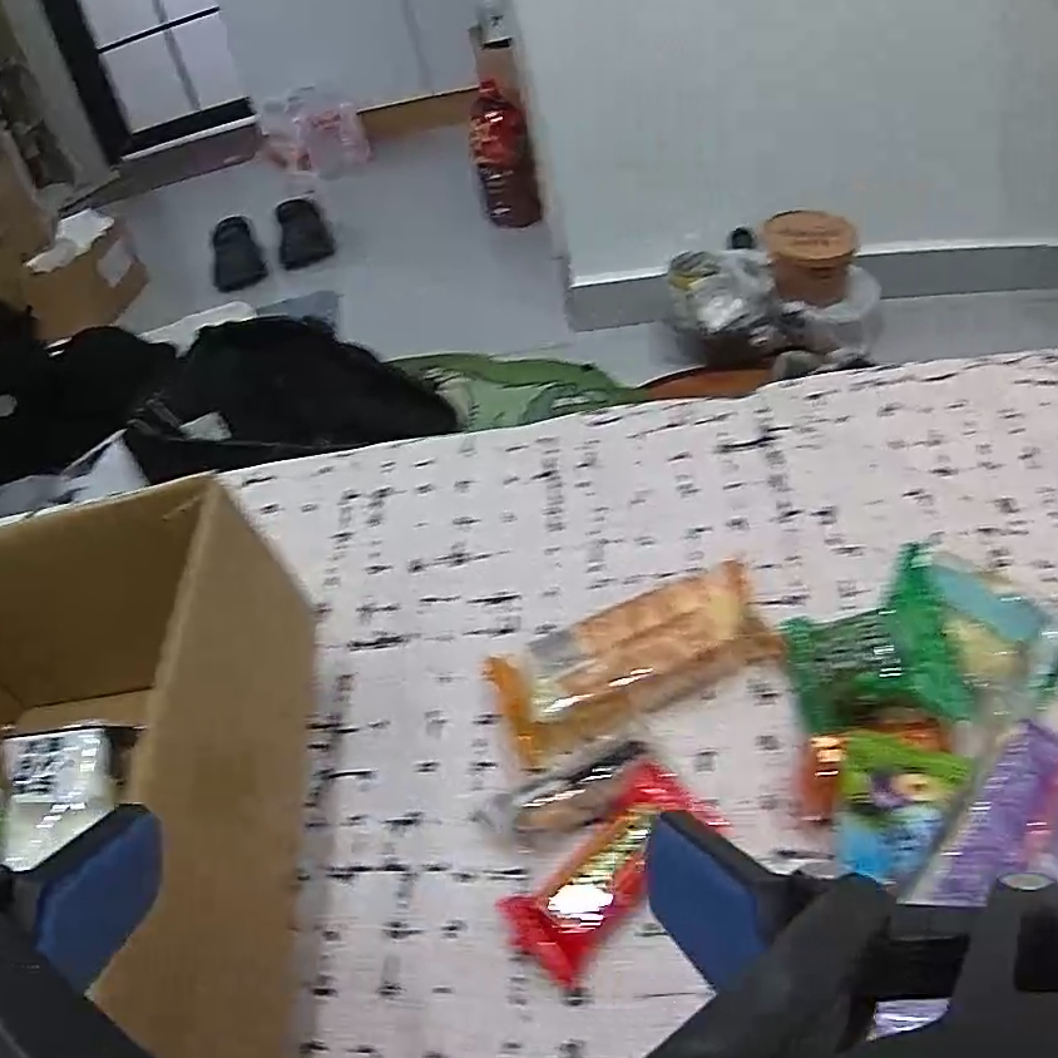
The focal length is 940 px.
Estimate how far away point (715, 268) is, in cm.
113.4
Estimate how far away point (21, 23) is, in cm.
249.2
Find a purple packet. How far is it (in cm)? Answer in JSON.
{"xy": [1016, 807], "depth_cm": 20.8}
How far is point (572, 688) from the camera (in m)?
0.311
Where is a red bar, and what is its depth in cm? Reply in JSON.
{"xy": [592, 880], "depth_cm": 26.5}
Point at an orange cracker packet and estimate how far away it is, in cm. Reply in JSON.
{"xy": [638, 652], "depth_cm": 31.1}
